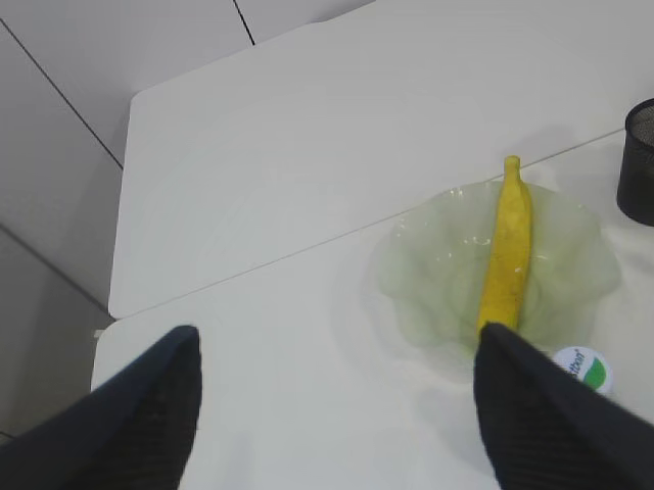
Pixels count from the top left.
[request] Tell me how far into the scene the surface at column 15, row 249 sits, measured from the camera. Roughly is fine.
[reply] ~122 cm.
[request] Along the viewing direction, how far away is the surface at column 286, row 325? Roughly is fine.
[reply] ~58 cm.
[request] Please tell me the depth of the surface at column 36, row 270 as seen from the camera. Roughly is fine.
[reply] ~128 cm.
